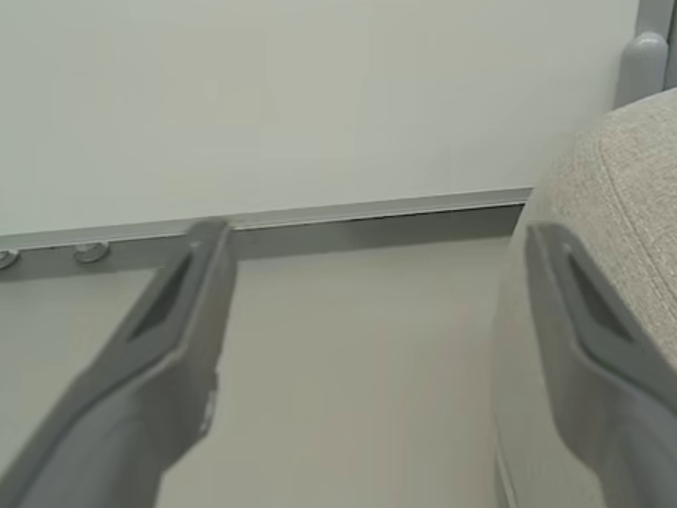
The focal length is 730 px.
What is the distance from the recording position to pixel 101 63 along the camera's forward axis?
2.006ft

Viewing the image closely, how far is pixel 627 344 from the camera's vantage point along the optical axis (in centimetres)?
8.4

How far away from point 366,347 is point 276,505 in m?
0.165

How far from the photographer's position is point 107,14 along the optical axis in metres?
0.582

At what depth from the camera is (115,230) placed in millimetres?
734

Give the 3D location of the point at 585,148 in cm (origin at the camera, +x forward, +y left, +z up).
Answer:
(36.2, -12.4, 5.3)

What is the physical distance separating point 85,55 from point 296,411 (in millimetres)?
350

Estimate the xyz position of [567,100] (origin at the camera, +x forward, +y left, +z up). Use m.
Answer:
(0.647, -0.207, 0.138)

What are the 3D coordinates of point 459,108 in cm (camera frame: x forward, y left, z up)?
(64.8, -10.9, 13.1)

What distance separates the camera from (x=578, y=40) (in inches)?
23.94

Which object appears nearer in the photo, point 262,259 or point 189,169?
point 189,169

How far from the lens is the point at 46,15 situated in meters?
0.580

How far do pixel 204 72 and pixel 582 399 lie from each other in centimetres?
58.0

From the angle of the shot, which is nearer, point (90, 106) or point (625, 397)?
point (625, 397)

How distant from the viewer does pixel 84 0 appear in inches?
22.60

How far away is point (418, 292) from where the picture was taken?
0.729m

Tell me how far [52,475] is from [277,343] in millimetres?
631

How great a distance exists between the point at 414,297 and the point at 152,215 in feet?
0.883

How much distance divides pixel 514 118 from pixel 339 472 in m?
0.341

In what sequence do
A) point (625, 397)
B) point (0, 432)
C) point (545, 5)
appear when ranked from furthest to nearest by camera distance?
point (0, 432), point (545, 5), point (625, 397)

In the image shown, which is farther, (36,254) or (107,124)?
(36,254)

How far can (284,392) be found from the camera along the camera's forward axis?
2.164 feet

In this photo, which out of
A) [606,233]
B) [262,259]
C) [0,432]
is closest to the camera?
[606,233]
